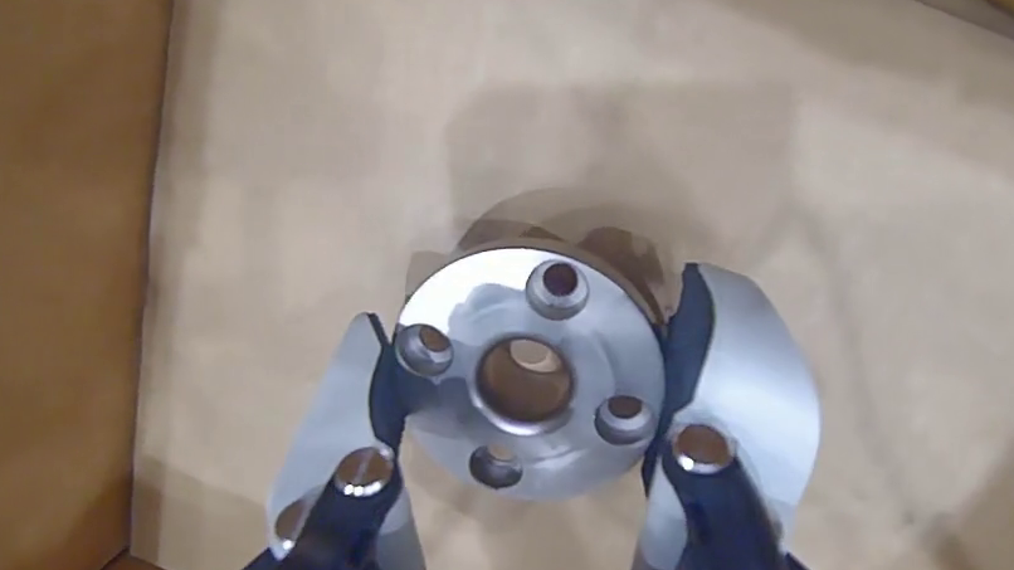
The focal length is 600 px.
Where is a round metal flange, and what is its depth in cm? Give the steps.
Pixel: (512, 334)
Opposite edges: (406, 390), (660, 353)
Size in the image = sqrt((660 - 406)^2 + (390 - 353)^2) = 257 px
Physical size: about 4.7 cm
Distance = focal length * physical size / size in the image = 600 * 4.7 / 257 = 11.0 cm
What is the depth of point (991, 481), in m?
0.13
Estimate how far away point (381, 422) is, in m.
0.10
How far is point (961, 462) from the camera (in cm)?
12.9
